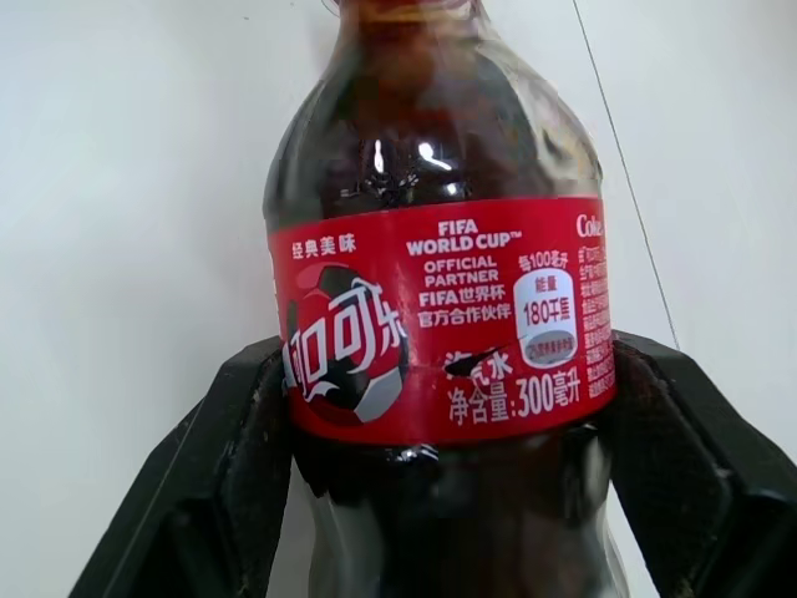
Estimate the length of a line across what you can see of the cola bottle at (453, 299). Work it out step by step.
Physical span ≈ 5.2 cm
Opposite edges: (279, 311), (606, 289)
Apparent span = √((606 - 279)² + (311 - 289)²) = 328 px
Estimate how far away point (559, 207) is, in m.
0.07
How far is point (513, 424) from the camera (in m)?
0.07
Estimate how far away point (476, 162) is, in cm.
6.9
